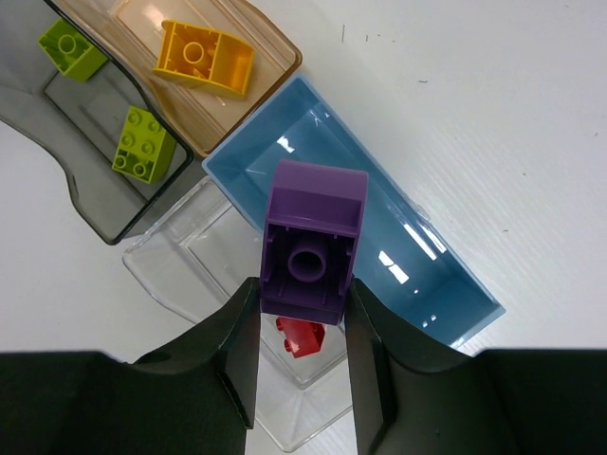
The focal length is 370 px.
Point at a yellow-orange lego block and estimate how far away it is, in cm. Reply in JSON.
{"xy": [207, 59], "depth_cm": 23.2}
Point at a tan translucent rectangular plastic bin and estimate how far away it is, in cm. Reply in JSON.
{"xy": [125, 26], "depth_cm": 27.7}
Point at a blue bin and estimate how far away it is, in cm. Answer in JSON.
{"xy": [405, 263], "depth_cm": 26.8}
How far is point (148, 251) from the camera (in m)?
0.29
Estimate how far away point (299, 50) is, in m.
0.26
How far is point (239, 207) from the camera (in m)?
0.21
